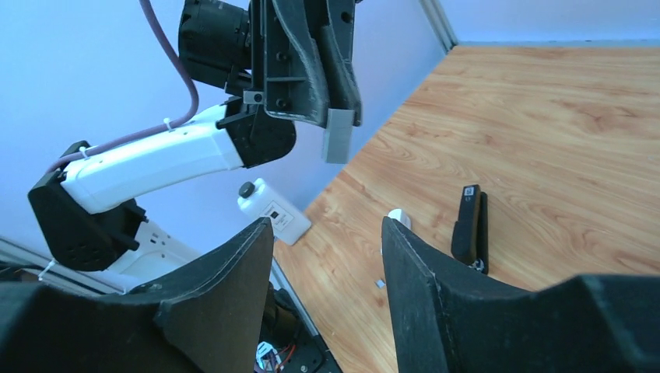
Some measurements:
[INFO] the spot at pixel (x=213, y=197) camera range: 31in
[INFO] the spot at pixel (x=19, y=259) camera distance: 26in
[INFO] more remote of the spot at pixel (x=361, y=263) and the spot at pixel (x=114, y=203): the spot at pixel (x=361, y=263)
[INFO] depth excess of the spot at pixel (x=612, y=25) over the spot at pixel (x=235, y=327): 18in
